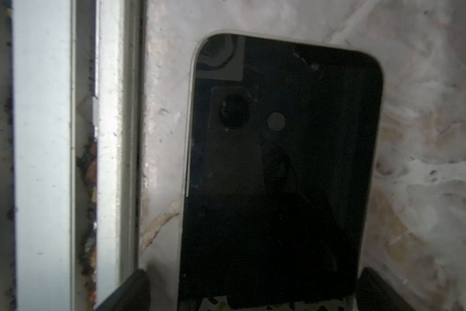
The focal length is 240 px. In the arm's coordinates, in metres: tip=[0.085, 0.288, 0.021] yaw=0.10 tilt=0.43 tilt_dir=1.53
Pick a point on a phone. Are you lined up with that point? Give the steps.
Phone: at (284, 152)
Going straight down, the gripper lands at: (251, 275)
Gap right in the image ≈ 0.013 m
Gap up in the image ≈ 0.047 m
Image right, in the arm's axes = (cos(yaw), sin(yaw)) = (cos(0.10), sin(0.10)) = (0.995, 0.100)
Image up, in the arm's axes = (-sin(yaw), cos(yaw)) = (-0.100, 0.995)
Move = gap right * image right + gap up * image up = 0.013 * (0.995, 0.100) + 0.047 * (-0.100, 0.995) = (0.008, 0.048) m
Goal = tip + move = (0.085, 0.288) + (0.008, 0.048) = (0.093, 0.336) m
Distance to move = sqrt(0.008^2 + 0.048^2) = 0.049 m
Lined up (within 0.02 m)? 0.049 >= 0.02, so no
